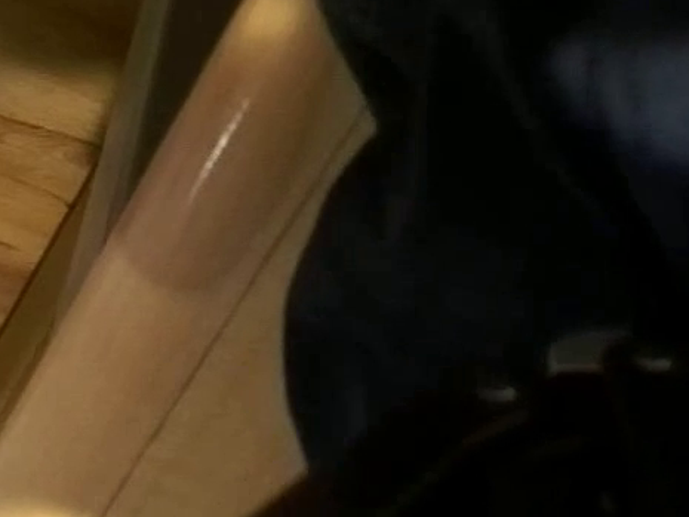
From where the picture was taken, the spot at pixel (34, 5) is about 104 cm away.
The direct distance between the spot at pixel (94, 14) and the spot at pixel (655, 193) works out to 97 cm.
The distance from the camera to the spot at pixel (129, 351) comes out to 25 cm.
